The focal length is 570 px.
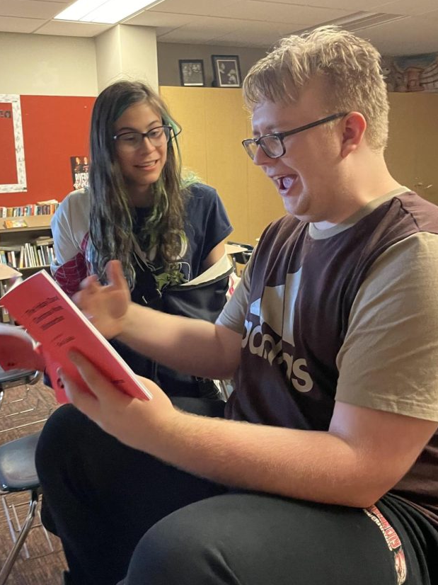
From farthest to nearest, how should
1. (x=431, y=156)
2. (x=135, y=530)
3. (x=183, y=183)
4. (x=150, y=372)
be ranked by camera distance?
1. (x=431, y=156)
2. (x=183, y=183)
3. (x=150, y=372)
4. (x=135, y=530)

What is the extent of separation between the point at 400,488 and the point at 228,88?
6074 millimetres

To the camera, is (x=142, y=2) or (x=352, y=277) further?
(x=142, y=2)

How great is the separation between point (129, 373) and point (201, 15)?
525cm

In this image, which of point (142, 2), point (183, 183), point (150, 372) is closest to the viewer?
point (150, 372)

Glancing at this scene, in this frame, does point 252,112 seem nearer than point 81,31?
Yes

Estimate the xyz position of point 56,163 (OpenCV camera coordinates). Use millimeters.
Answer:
(-1681, -1333, 5819)

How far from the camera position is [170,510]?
1.11 metres

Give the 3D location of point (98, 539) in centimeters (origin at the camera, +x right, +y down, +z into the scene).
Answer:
(-23, 47, 109)

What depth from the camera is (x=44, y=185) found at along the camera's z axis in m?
5.78

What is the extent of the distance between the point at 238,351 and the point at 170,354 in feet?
0.50

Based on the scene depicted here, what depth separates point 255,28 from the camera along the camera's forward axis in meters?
5.92

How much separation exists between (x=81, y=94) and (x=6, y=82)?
30.1 inches

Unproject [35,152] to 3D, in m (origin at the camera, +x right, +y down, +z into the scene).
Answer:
(-1.87, -1.42, 5.67)

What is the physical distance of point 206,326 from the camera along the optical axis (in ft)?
4.39

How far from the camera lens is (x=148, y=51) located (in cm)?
568

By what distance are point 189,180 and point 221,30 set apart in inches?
182

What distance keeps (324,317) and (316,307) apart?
0.03 m

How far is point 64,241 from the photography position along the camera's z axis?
1917mm

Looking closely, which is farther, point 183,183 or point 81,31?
point 81,31

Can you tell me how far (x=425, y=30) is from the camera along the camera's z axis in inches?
258

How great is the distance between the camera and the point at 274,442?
0.84m

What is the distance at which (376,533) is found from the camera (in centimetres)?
81
